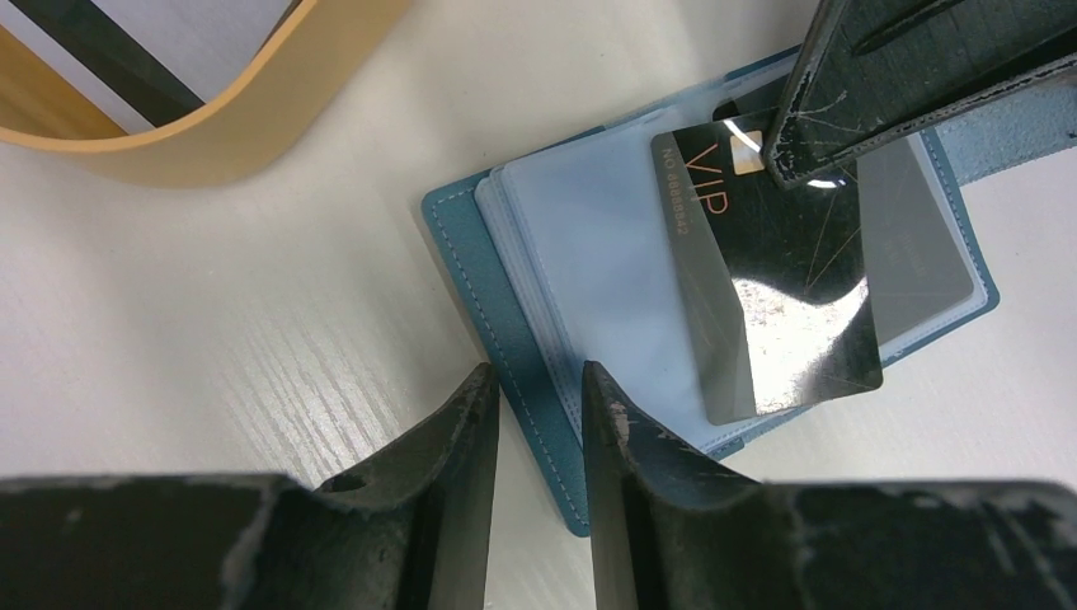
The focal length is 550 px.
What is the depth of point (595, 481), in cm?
10.6
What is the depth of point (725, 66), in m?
0.169
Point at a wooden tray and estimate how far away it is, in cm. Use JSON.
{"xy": [222, 142], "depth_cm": 11.6}
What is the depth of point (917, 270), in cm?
16.8
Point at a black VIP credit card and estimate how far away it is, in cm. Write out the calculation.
Location: (765, 240)
Endpoints: (744, 116), (804, 405)
Size in the image = sqrt((804 - 744)^2 + (405 - 116)^2) = 295 px
Physical size ≈ 8.6 cm
Distance from the camera = focal length * physical size / size in the image = 550 * 8.6 / 295 = 16.0 cm
